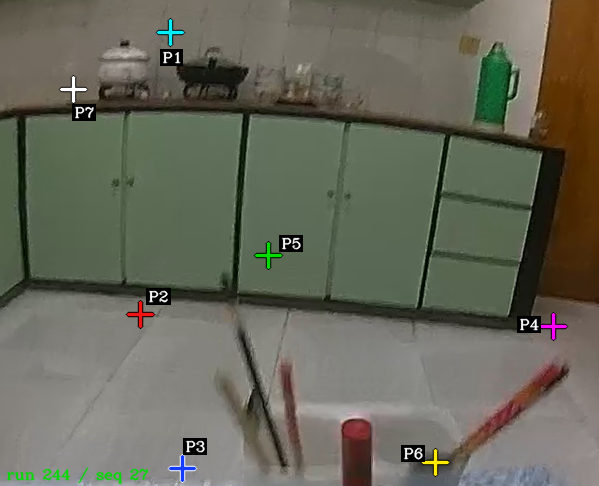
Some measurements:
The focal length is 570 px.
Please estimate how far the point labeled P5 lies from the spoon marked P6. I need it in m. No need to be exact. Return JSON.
{"result_m": 1.9}
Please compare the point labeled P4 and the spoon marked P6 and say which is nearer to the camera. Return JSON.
{"result": "spoon marked P6"}
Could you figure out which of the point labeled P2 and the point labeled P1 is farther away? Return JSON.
{"result": "point labeled P1"}
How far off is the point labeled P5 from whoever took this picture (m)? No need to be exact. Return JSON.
{"result_m": 2.2}
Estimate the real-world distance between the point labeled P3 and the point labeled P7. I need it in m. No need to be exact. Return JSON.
{"result_m": 2.1}
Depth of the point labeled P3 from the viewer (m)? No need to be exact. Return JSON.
{"result_m": 1.3}
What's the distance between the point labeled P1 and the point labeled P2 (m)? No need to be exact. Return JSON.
{"result_m": 1.4}
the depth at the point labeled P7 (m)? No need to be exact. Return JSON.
{"result_m": 2.6}
